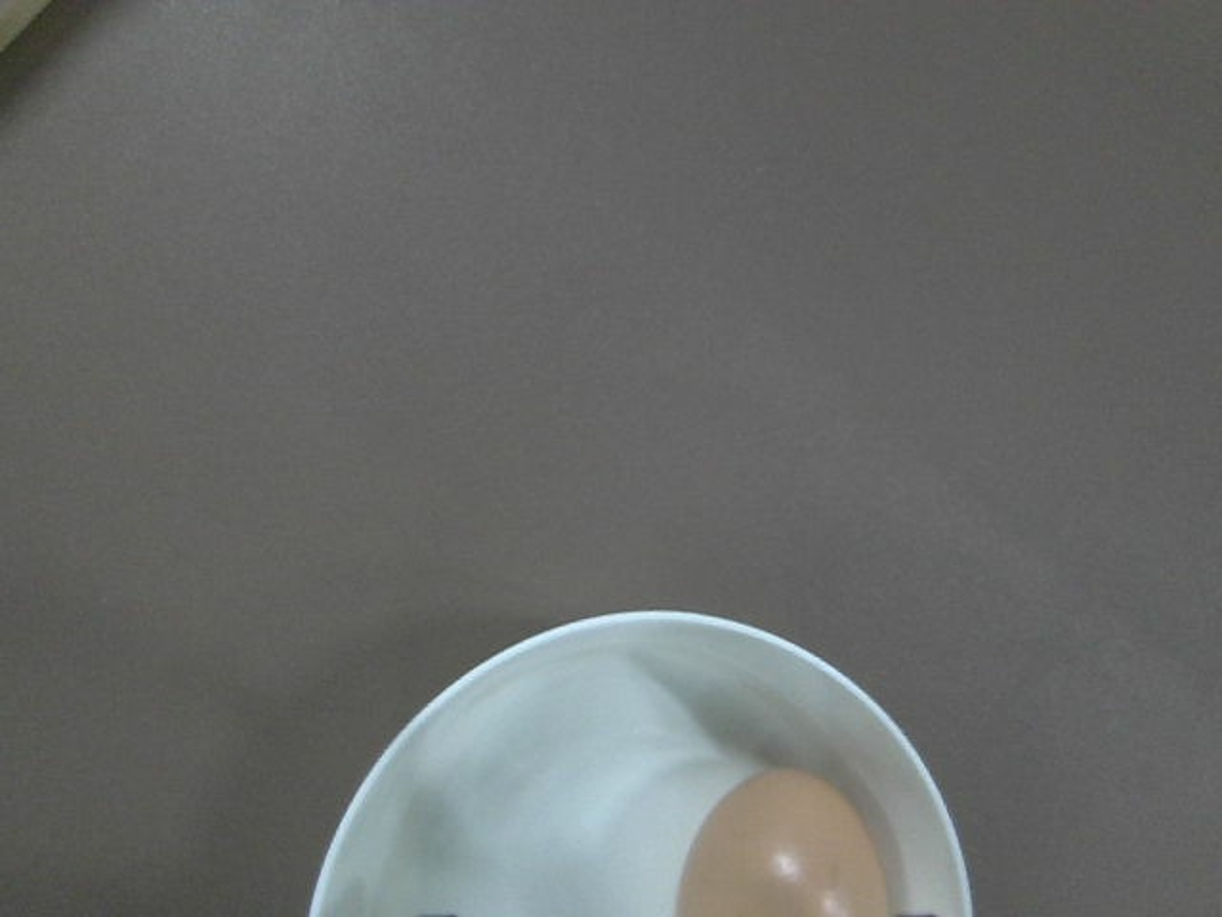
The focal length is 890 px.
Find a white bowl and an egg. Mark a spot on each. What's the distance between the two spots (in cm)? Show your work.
White bowl: pixel (548, 791), depth ≈ 19.5 cm
Egg: pixel (783, 849), depth ≈ 17.5 cm
Difference in the image plane ≈ 4.8 cm
Depth difference = 19.5 - 17.5 = 2.0 cm
Distance = sqrt(difference in the image plane^2 + depth difference^2) = sqrt(4.8^2 + 2.0^2) = 5.2 cm
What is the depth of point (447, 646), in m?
0.197
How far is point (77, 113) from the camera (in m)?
0.195
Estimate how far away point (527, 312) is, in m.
0.207
